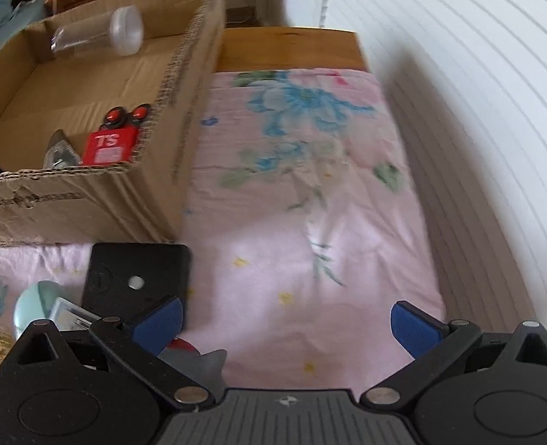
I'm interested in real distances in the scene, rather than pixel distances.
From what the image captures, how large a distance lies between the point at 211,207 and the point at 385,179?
11.7 cm

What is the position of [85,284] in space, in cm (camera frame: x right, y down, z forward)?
(-11.5, 3.7, 17.2)

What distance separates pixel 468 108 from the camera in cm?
27.4

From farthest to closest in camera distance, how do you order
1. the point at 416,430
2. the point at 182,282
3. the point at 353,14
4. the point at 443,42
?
the point at 353,14
the point at 443,42
the point at 182,282
the point at 416,430

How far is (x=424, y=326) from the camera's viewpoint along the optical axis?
0.316 feet

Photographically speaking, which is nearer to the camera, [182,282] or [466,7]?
[182,282]

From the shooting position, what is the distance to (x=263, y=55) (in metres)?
0.28

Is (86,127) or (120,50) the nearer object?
(86,127)

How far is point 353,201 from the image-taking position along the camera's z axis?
200 mm

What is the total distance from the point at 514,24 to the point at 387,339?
0.27 m

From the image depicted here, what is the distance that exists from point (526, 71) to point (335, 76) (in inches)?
6.77

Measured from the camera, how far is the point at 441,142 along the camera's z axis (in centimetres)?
33.5

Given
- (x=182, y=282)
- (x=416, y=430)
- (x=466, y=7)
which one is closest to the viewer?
(x=416, y=430)

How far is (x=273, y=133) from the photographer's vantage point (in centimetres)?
23.2

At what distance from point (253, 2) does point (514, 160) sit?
4.590ft

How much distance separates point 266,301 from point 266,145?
111 mm

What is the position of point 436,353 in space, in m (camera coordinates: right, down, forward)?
(0.040, 0.032, 0.068)

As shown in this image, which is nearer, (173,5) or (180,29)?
(173,5)

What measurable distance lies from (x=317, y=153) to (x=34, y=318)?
212mm

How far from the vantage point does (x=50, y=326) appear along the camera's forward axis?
7.5 cm

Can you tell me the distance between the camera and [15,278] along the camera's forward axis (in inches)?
7.06

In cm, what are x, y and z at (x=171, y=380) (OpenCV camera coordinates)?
(-2.2, 3.3, 6.1)

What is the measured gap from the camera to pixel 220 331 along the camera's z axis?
167mm
